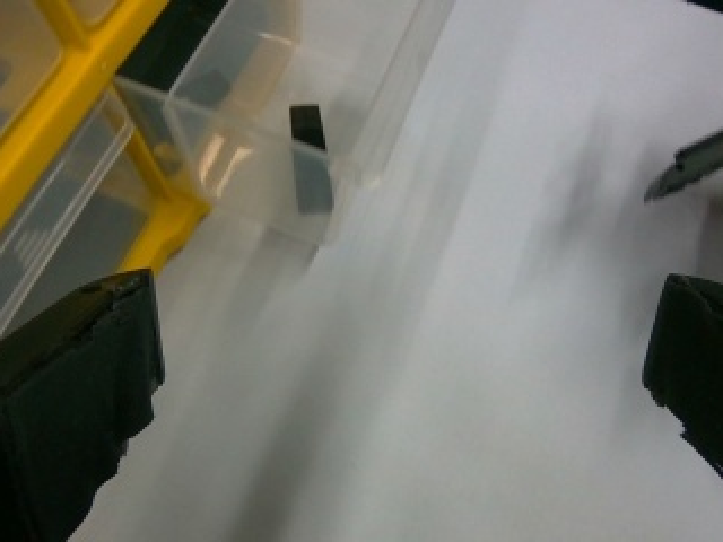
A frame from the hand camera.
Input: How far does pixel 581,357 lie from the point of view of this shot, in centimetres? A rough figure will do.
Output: 26 cm, roughly.
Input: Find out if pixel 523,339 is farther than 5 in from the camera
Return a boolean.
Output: true
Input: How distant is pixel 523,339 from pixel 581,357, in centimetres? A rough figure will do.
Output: Just about 3 cm.
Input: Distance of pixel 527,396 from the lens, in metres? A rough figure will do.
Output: Roughly 0.25 m from the viewpoint.
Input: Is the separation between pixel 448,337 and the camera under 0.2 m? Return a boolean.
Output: false
